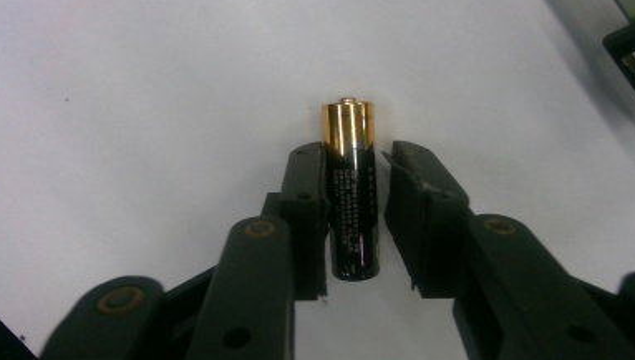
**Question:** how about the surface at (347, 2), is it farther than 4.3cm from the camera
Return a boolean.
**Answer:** true

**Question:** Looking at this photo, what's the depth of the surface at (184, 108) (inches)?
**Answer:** 4.3

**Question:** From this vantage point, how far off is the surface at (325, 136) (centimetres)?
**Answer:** 9.0

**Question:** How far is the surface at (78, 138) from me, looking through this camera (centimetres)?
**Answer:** 11.1

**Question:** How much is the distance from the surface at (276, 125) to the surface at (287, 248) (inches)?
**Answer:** 2.0

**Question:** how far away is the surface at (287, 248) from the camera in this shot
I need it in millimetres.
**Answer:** 65

